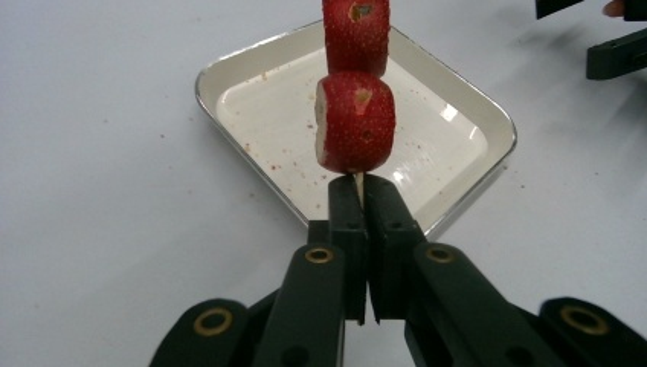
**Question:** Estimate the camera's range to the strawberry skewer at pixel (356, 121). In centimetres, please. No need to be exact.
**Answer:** 9

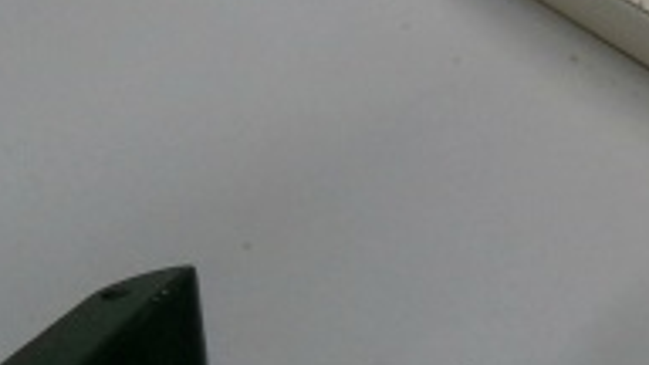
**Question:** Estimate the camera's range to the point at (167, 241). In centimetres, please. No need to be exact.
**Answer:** 15

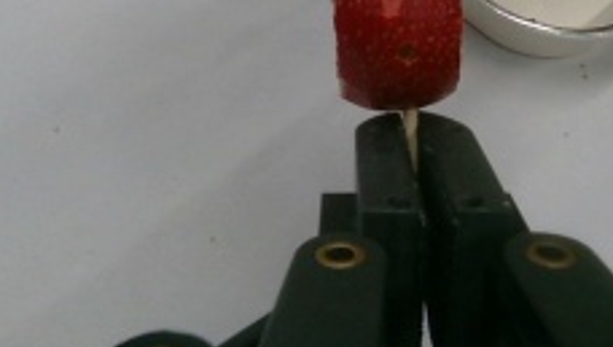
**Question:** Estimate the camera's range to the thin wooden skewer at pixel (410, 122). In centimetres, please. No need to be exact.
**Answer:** 9

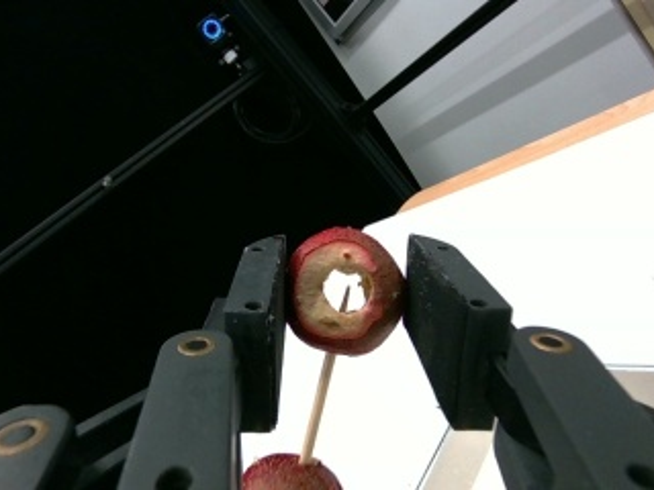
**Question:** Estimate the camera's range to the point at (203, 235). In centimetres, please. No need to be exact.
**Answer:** 131

